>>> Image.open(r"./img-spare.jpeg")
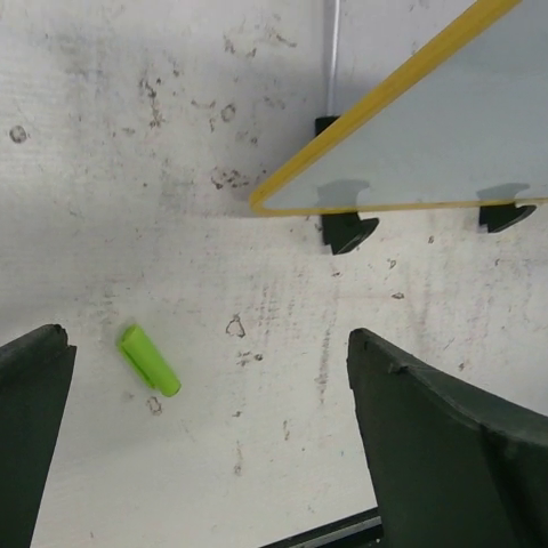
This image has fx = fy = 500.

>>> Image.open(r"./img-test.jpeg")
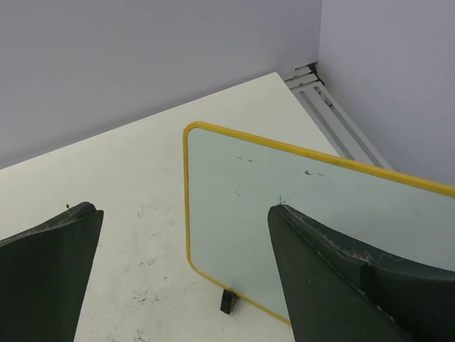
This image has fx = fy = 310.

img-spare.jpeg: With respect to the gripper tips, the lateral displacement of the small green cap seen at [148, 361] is 0.031 m left.
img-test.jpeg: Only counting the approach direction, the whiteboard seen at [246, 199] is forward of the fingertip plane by 0.091 m.
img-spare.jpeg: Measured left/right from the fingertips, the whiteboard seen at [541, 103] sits 0.118 m right.
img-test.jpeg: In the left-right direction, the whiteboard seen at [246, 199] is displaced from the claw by 0.059 m right.
